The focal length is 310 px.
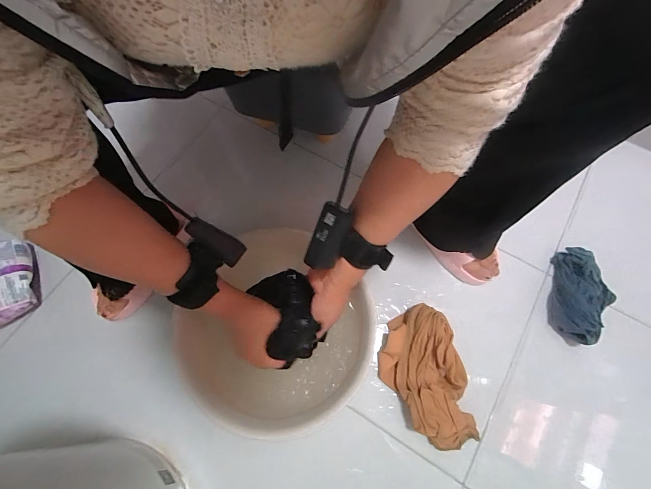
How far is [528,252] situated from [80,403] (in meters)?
0.89

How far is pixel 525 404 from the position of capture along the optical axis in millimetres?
532

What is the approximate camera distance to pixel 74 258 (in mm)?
271

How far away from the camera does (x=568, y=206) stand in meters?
0.64

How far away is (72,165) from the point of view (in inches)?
9.55

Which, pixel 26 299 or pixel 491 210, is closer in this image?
pixel 491 210

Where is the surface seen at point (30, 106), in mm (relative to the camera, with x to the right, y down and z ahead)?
(-196, -92, 208)

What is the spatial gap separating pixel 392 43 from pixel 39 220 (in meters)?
0.28

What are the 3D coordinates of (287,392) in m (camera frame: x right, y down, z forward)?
(-0.059, 0.225, 0.477)

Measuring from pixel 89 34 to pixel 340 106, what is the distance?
0.49 meters

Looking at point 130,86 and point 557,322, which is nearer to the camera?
point 130,86

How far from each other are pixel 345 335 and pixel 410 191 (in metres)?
0.28

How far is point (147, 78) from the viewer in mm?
225

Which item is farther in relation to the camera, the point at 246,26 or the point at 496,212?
the point at 496,212

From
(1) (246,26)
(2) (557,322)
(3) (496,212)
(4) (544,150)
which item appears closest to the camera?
(1) (246,26)

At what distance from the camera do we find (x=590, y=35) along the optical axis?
26.0cm

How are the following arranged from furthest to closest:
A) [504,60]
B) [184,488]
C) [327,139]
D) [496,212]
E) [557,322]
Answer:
[327,139] > [557,322] > [184,488] > [496,212] > [504,60]

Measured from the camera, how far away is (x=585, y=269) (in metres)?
0.55

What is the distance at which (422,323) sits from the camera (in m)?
0.52

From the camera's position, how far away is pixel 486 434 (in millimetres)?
515

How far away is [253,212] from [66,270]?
0.44m

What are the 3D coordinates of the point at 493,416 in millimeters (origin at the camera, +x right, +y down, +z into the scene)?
(281, 289, 525)

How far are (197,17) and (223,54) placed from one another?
2.2 centimetres
